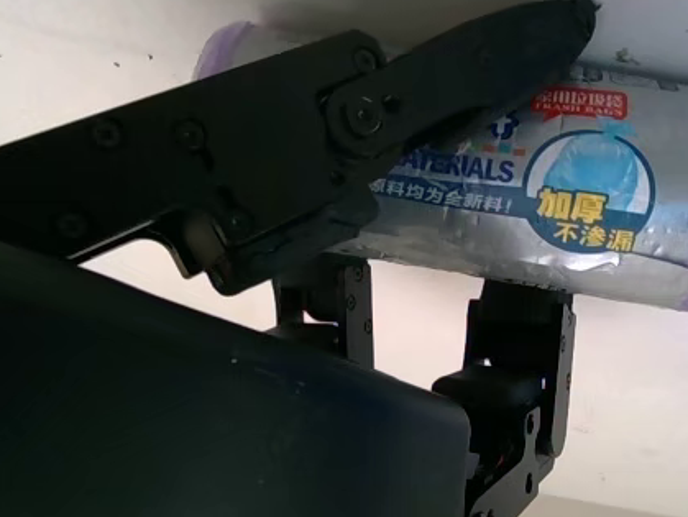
Can you tell how far pixel (687, 143) is from the camera? Approximately 12.6cm.
Which one's further back, pixel (600, 189) or pixel (424, 25)? Pixel (424, 25).
How far into the scene is pixel (419, 178), counting from the camera? Approximately 13.8cm.
Estimate how far pixel (424, 25) lies from pixel (419, 178) in the physical scene. Approximately 5.0cm.
Give me the range from the camera to pixel (486, 178). Approximately 13.4cm.
How far is pixel (687, 143) located from pixel (486, 178)? Approximately 4.2cm.
How far off is pixel (628, 214) from whoever took this picture? Approximately 12.7cm.
Checking: how far is pixel (578, 96) from my camera right now? Approximately 13.2cm.
